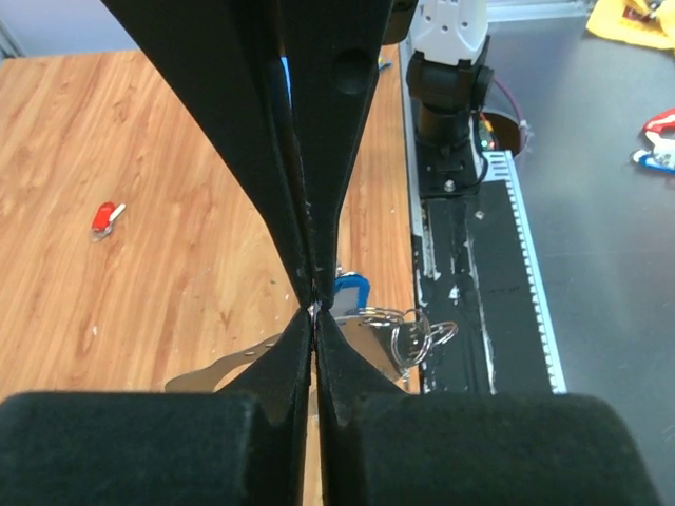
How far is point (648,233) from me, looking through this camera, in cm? 50.9 centimetres
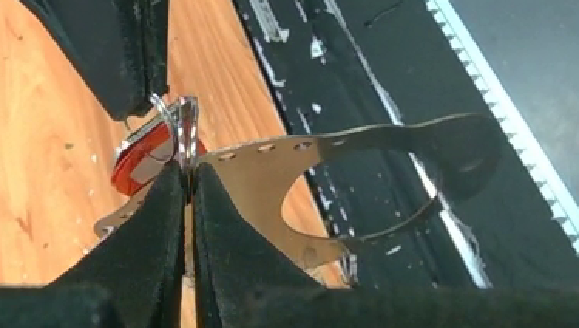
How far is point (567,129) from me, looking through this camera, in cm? 41.1 centimetres
